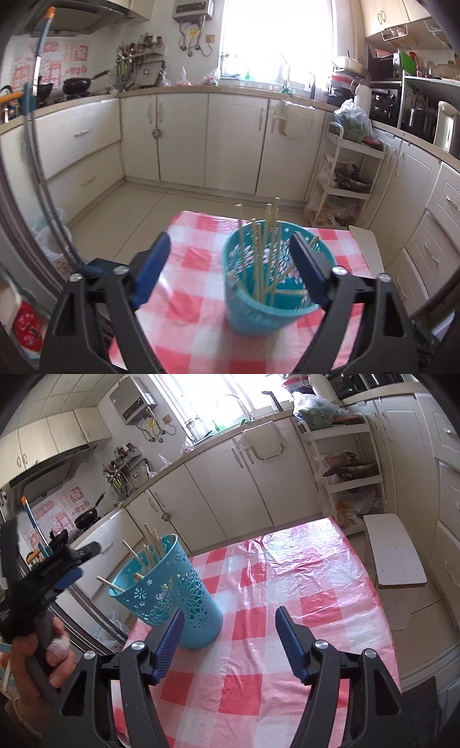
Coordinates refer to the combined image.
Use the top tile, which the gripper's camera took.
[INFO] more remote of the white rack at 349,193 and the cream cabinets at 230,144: the cream cabinets
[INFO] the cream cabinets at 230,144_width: 14.3 inches
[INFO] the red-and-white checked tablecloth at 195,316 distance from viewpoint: 9.0 inches
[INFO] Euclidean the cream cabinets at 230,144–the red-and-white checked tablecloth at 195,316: 40.0 inches
